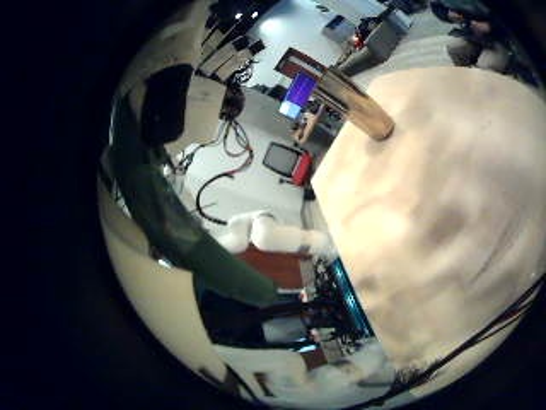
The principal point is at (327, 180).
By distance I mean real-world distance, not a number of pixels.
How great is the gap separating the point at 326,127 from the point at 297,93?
914 mm

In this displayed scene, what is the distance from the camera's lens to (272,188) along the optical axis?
2.142 m

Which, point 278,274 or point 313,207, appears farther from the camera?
point 313,207

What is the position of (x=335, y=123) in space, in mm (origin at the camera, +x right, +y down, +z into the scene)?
(84, -654, 1402)

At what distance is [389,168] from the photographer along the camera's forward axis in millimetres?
358

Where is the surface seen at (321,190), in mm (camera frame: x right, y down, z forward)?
(-33, 51, 653)

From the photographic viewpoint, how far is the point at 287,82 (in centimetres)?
295.5

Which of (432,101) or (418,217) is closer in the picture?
(418,217)

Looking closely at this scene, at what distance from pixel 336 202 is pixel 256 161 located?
2.105 metres

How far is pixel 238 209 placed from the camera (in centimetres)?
160.2

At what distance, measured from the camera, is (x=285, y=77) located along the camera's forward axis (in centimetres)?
287.0

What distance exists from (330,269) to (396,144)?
0.538 metres

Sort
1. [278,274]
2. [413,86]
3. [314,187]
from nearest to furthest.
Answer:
[413,86]
[314,187]
[278,274]

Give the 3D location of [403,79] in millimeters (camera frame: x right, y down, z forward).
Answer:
(323, -432, 402)

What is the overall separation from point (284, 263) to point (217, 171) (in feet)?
5.486

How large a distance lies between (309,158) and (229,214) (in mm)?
1412

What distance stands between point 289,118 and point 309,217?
1.811 meters

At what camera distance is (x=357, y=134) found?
56.2cm

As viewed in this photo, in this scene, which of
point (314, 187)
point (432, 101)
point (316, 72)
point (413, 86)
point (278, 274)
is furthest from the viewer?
point (316, 72)

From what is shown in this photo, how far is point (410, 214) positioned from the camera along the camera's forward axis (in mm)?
263

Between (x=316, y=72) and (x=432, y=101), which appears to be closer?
(x=432, y=101)

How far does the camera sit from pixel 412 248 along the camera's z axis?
0.749 ft

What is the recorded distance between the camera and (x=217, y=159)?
1616 millimetres
